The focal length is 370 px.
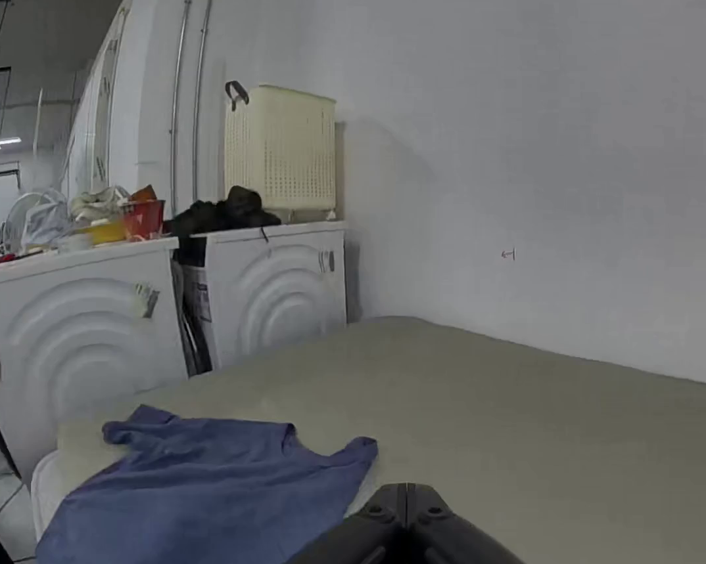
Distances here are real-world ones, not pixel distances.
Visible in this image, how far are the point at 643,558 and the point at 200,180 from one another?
210.5 cm

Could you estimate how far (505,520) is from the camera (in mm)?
371

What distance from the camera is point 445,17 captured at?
1.10 m

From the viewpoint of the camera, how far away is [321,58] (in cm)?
155.1

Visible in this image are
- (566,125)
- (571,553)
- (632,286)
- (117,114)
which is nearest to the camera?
(571,553)

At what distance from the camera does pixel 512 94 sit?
99.6 cm

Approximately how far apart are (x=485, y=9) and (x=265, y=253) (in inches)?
42.86

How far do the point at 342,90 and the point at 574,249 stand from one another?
3.717ft

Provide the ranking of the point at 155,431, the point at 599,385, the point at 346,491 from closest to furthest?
the point at 346,491, the point at 155,431, the point at 599,385

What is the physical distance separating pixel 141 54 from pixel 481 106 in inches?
66.50

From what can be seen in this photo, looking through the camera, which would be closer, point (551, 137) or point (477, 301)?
point (551, 137)

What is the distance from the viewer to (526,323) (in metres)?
1.06

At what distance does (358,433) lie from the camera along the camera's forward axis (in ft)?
2.00

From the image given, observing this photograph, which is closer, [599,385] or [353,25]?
[599,385]

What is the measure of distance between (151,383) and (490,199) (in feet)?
3.69

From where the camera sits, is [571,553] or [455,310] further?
[455,310]

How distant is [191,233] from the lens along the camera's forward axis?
3.502ft

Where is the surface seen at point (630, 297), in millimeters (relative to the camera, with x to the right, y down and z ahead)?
(754, 24, 828)

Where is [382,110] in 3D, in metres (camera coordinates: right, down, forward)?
(0.094, -0.664, 1.353)

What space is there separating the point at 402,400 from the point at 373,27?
1428 mm

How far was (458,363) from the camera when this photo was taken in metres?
0.91

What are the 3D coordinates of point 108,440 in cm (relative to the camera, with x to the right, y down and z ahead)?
(-46.6, 27.2, 56.3)

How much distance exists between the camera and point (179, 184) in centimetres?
174.8
